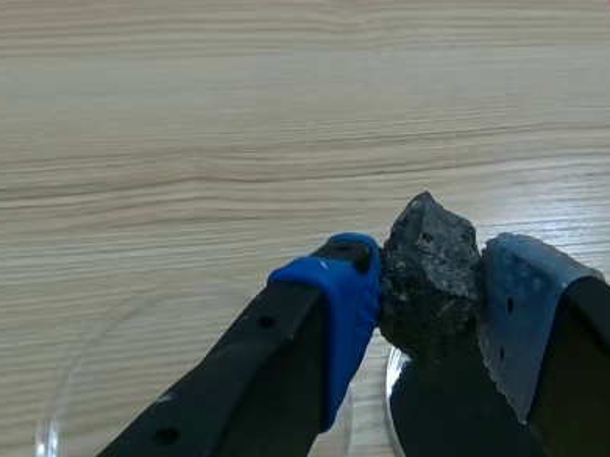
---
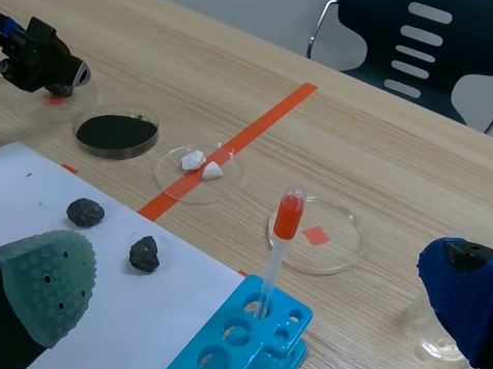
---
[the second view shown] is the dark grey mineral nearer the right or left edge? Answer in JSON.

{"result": "left"}

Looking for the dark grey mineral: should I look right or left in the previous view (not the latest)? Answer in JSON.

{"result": "right"}

